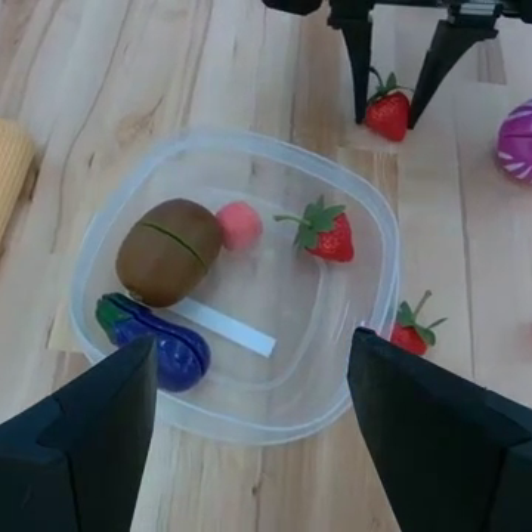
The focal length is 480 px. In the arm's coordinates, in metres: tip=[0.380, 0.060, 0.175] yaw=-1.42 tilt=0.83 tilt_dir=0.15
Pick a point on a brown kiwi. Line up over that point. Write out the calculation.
Brown kiwi: at (169, 249)
Spot straight below the gripper: (226, 441)
Gap right in the picture ≈ -0.031 m
Gap up in the picture ≈ 0.098 m
Picture right, in the arm's axes = (cos(yaw), sin(yaw)) = (cos(-1.42), sin(-1.42)) = (0.150, -0.989)
Picture up, in the arm's axes = (-sin(yaw), cos(yaw)) = (0.989, 0.150)
Move = gap right × picture right + gap up × picture up = -0.031 × (0.150, -0.989) + 0.098 × (0.989, 0.150) = (0.092, 0.045) m
Target = tip + move = (0.380, 0.060) + (0.092, 0.045) = (0.472, 0.105) m
Length of the move = √(0.092² + 0.045²) = 0.102 m
Lined up to begin with (within 0.02 m)? 0.102 ≥ 0.02, so no
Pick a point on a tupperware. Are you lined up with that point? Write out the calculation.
Tupperware: at (271, 396)
Spot straight below the gripper: (226, 441)
Gap right in the picture ≈ 0.027 m
Gap up in the picture ≈ 0.030 m
Picture right, in the arm's axes = (cos(yaw), sin(yaw)) = (cos(-1.42), sin(-1.42)) = (0.150, -0.989)
Picture up, in the arm's axes = (-sin(yaw), cos(yaw)) = (0.989, 0.150)
Move = gap right × picture right + gap up × picture up = 0.027 × (0.150, -0.989) + 0.030 × (0.989, 0.150) = (0.034, -0.022) m
Target = tip + move = (0.380, 0.060) + (0.034, -0.022) = (0.414, 0.038) m
Length of the move = √(0.034² + (-0.022)²) = 0.040 m
Lined up (within 0.02 m)? 0.040 ≥ 0.02, so no
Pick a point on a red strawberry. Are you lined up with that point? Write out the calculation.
Red strawberry: at (389, 105)
Spot straight below the gripper: (226, 441)
Gap right in the picture ≈ 0.118 m
Gap up in the picture ≈ 0.224 m
Picture right, in the arm's axes = (cos(yaw), sin(yaw)) = (cos(-1.42), sin(-1.42)) = (0.150, -0.989)
Picture up, in the arm's axes = (-sin(yaw), cos(yaw)) = (0.989, 0.150)
Move = gap right × picture right + gap up × picture up = 0.118 × (0.150, -0.989) + 0.224 × (0.989, 0.150) = (0.239, -0.083) m
Target = tip + move = (0.380, 0.060) + (0.239, -0.083) = (0.619, -0.023) m
Length of the move = √(0.239² + (-0.083)²) = 0.253 m
Lined up (within 0.02 m)? 0.253 ≥ 0.02, so no
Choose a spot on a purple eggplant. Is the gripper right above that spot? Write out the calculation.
Purple eggplant: at (127, 319)
Spot straight below the gripper: (226, 441)
Gap right in the picture ≈ -0.054 m
Gap up in the picture ≈ 0.066 m
Picture right, in the arm's axes = (cos(yaw), sin(yaw)) = (cos(-1.42), sin(-1.42)) = (0.150, -0.989)
Picture up, in the arm's axes = (-sin(yaw), cos(yaw)) = (0.989, 0.150)
Move = gap right × picture right + gap up × picture up = -0.054 × (0.150, -0.989) + 0.066 × (0.989, 0.150) = (0.057, 0.063) m
Target = tip + move = (0.380, 0.060) + (0.057, 0.063) = (0.437, 0.123) m
Length of the move = √(0.057² + 0.063²) = 0.085 m
Lined up (within 0.02 m)? 0.085 ≥ 0.02, so no
